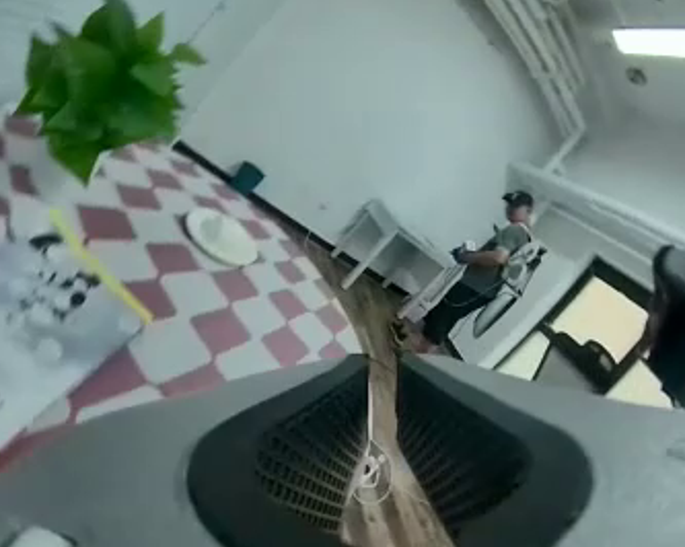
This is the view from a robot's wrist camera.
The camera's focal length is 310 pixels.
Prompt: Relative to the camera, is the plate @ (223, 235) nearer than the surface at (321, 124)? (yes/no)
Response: Yes

